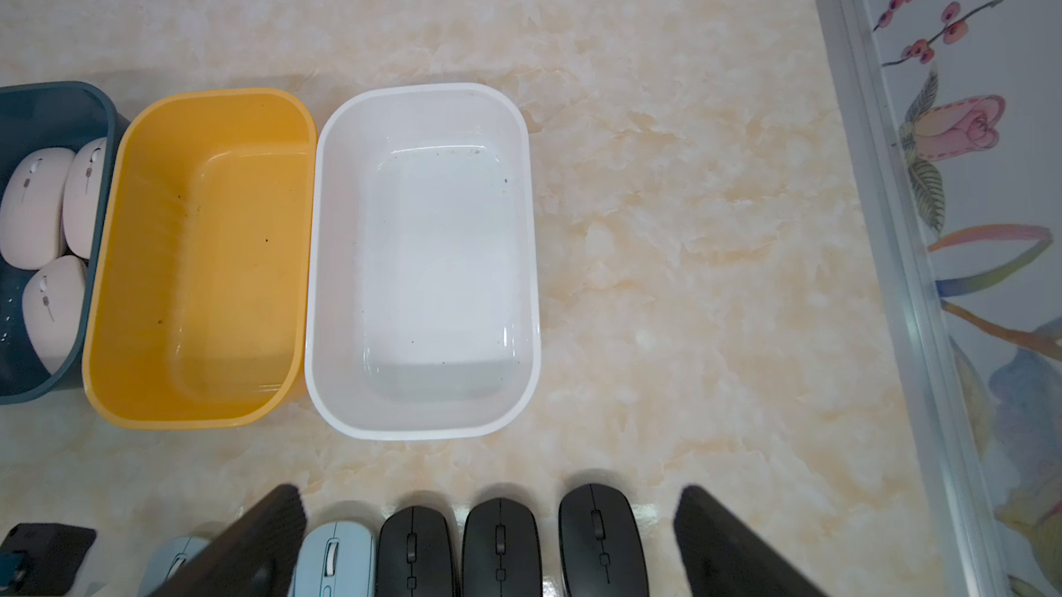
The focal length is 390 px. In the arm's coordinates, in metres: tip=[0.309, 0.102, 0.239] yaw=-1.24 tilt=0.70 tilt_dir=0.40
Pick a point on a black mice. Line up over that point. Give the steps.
Black mice: at (502, 573)
Where the gripper would land: (507, 430)
Error right in the picture ≈ -0.003 m
Error up in the picture ≈ -0.086 m
Picture right, in the arm's axes = (cos(yaw), sin(yaw)) = (cos(-1.24), sin(-1.24)) = (0.325, -0.946)
Picture up, in the arm's axes = (-sin(yaw), cos(yaw)) = (0.946, 0.325)
Move = error right × picture right + error up × picture up = -0.003 × (0.325, -0.946) + (-0.086) × (0.946, 0.325) = (-0.082, -0.025) m
Target = tip + move = (0.309, 0.102) + (-0.082, -0.025) = (0.227, 0.077) m
Length of the move = √((-0.082)² + (-0.025)²) = 0.086 m
Lined up already (within 0.02 m)? 0.086 ≥ 0.02, so no
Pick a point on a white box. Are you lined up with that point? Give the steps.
White box: at (426, 90)
Where the gripper would land: (507, 430)
Error right in the picture ≈ -0.061 m
Error up in the picture ≈ 0.241 m
Picture right, in the arm's axes = (cos(yaw), sin(yaw)) = (cos(-1.24), sin(-1.24)) = (0.325, -0.946)
Picture up, in the arm's axes = (-sin(yaw), cos(yaw)) = (0.946, 0.325)
Move = error right × picture right + error up × picture up = -0.061 × (0.325, -0.946) + 0.241 × (0.946, 0.325) = (0.208, 0.136) m
Target = tip + move = (0.309, 0.102) + (0.208, 0.136) = (0.517, 0.238) m
Length of the move = √(0.208² + 0.136²) = 0.249 m
Lined up (within 0.02 m)? 0.249 ≥ 0.02, so no
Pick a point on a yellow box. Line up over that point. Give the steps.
Yellow box: at (215, 96)
Where the gripper would land: (507, 430)
Error right in the picture ≈ -0.236 m
Error up in the picture ≈ 0.243 m
Picture right, in the arm's axes = (cos(yaw), sin(yaw)) = (cos(-1.24), sin(-1.24)) = (0.325, -0.946)
Picture up, in the arm's axes = (-sin(yaw), cos(yaw)) = (0.946, 0.325)
Move = error right × picture right + error up × picture up = -0.236 × (0.325, -0.946) + 0.243 × (0.946, 0.325) = (0.153, 0.302) m
Target = tip + move = (0.309, 0.102) + (0.153, 0.302) = (0.462, 0.404) m
Length of the move = √(0.153² + 0.302²) = 0.339 m
Lined up already (within 0.02 m)? 0.339 ≥ 0.02, so no
